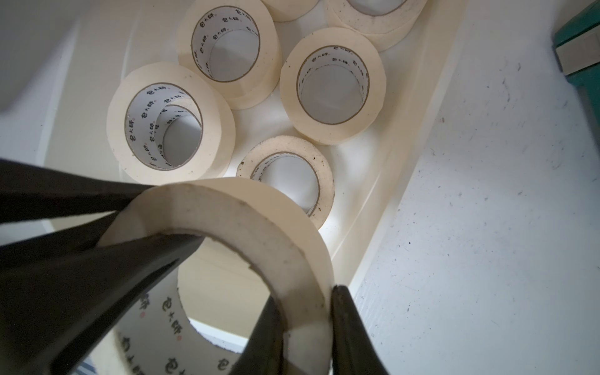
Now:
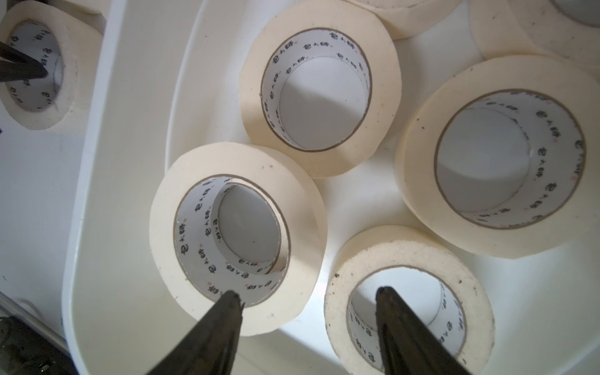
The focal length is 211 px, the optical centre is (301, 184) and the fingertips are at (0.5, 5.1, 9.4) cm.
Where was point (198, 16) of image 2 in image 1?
out of view
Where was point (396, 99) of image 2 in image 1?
[274, 50]
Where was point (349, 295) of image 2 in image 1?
[251, 175]
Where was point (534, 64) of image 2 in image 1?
[342, 32]
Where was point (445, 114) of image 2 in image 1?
[301, 58]
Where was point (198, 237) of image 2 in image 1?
[144, 136]
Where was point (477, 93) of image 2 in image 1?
[316, 47]
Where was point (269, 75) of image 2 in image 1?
[198, 34]
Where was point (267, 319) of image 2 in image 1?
[189, 174]
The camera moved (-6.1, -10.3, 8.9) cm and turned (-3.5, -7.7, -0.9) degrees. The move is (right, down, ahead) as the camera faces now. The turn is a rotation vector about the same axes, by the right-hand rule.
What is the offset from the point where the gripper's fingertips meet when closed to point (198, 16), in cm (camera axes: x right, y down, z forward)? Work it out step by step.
Match in image 1: out of view, so can't triangulate
Depth by eye ≈ 16.5 cm
Right of the camera ≈ -8.1 cm
Down from the camera ≈ -12.3 cm
Offset = (right, down, depth) - fingertips = (-8.1, -12.3, 16.5) - (0.5, 5.1, 9.4) = (-8.6, -17.4, 7.1) cm
If I closed now, would that point be between the fingertips? no
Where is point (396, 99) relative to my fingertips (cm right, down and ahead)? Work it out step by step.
Match in image 1: (274, 50)
Lens distortion: small
With the camera's turn undone = (274, 50) rotated by (3.5, 7.7, 0.9) degrees = (304, 32)
Parallax in x = 304 - 396 = -92 px
Pixels from centre = 304 - 301 = 3 px
Depth = (focal length · move right - pixels from centre · move ahead) / parallax = (211 · (-6.1) - 3 · 8.9) / (-92) = (-1287.1 - 26.7) / (-92) = -1313.8 / (-92) = 14.3 cm
Right of the camera ≈ 6.4 cm
Down from the camera ≈ -5.4 cm
Offset = (right, down, depth) - fingertips = (6.4, -5.4, 14.3) - (0.5, 5.1, 9.4) = (5.9, -10.5, 4.9) cm
If I closed now, would that point be between the fingertips? no
